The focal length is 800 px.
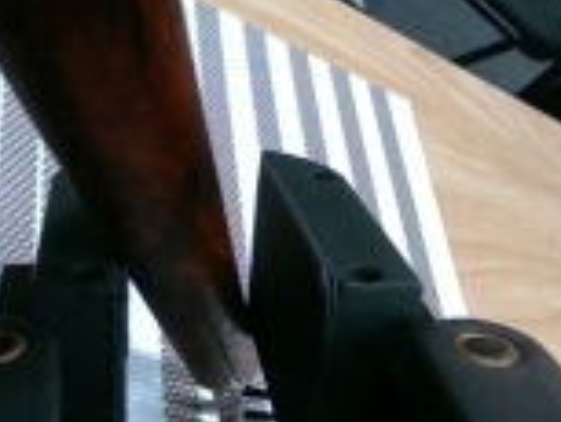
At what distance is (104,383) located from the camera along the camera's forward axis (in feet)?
0.254

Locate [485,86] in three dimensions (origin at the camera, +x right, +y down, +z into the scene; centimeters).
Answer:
(9.9, -6.3, 42.5)

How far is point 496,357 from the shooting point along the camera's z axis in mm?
77

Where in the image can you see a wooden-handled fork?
(108,67)

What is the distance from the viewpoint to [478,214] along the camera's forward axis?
1.159 ft

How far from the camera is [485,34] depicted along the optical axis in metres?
2.104

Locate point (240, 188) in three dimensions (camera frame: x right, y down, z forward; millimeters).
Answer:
(-14, -7, 255)

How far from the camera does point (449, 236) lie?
0.329 meters

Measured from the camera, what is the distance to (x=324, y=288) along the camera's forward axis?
3.16 inches

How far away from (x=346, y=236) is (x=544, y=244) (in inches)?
12.28

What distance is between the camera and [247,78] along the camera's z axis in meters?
0.285

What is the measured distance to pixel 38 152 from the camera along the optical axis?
203mm

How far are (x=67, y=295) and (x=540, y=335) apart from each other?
0.954ft

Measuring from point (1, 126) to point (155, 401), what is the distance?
0.264 ft

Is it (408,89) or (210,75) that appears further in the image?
(408,89)

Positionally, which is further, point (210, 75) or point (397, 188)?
point (397, 188)

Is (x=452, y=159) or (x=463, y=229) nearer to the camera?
(x=463, y=229)

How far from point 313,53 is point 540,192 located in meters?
0.144
